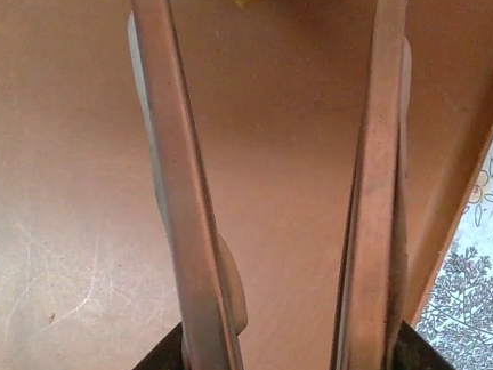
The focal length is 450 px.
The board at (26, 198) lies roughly eleven centimetres from the fingertips.
